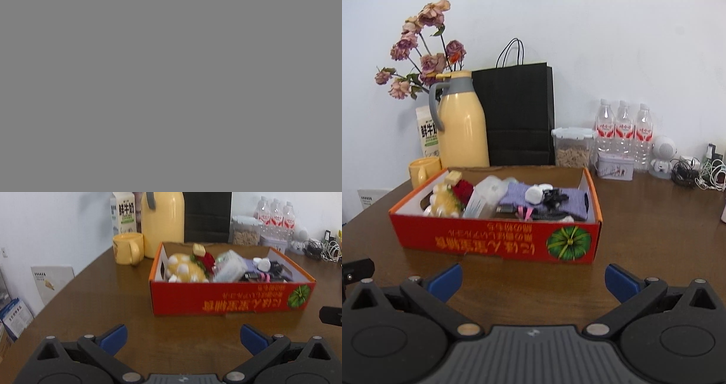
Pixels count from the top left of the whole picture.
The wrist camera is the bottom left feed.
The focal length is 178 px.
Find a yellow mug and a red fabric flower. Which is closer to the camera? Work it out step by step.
Yellow mug: pixel (127, 249), depth ~ 48.0 cm
Red fabric flower: pixel (208, 259), depth ~ 34.3 cm
Comparison: 34.3 < 48.0
Answer: red fabric flower
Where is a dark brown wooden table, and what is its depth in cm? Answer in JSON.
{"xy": [95, 294], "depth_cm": 36.4}
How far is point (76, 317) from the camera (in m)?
0.29
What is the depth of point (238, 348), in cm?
24.2
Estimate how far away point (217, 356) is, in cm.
23.2
